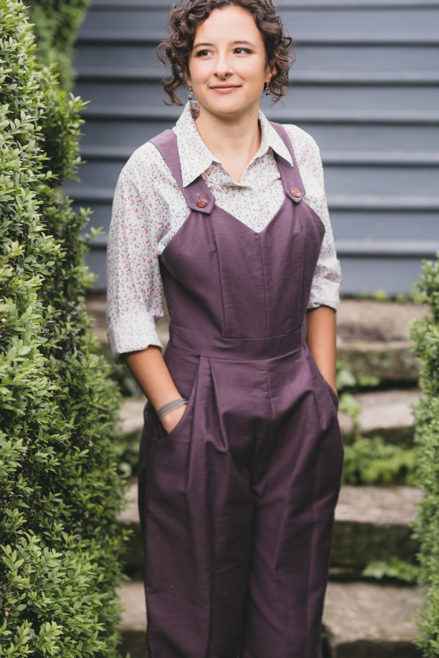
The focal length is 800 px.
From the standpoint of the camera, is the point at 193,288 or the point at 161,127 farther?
the point at 161,127

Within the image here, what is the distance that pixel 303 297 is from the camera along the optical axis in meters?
2.00

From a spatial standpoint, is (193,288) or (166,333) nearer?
(193,288)

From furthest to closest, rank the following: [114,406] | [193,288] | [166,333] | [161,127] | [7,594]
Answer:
[161,127], [166,333], [114,406], [193,288], [7,594]

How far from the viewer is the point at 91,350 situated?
210 cm

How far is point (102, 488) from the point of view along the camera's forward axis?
2.13 meters

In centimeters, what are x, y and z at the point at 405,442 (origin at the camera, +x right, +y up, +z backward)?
(79, -48, -334)

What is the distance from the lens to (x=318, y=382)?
202 centimetres

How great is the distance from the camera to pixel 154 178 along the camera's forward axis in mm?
1897

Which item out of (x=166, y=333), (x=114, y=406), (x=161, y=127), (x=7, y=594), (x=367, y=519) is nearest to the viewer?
(x=7, y=594)

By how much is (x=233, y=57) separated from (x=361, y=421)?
185 cm

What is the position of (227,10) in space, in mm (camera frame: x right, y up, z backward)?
(19, 767, -1907)

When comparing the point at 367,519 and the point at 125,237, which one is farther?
the point at 367,519

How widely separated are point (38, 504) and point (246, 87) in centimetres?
108

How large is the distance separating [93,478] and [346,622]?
125 centimetres

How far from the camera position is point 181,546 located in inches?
78.1

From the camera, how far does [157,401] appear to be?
1.94m

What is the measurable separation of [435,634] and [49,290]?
4.85 ft

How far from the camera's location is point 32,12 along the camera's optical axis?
385 centimetres

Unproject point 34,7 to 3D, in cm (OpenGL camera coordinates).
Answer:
(-89, 155, -385)

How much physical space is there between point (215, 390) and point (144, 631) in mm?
1266

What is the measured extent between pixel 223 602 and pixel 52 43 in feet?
10.4

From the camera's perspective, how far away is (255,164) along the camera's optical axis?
6.57 feet
